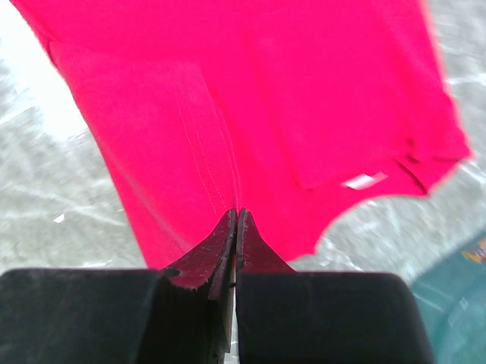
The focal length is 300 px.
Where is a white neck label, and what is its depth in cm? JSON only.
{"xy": [363, 180], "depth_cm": 31.7}
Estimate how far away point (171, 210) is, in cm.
26.3
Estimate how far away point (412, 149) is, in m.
0.32
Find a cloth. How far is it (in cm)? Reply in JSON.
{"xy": [250, 91], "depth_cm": 28.1}
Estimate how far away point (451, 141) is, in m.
0.32
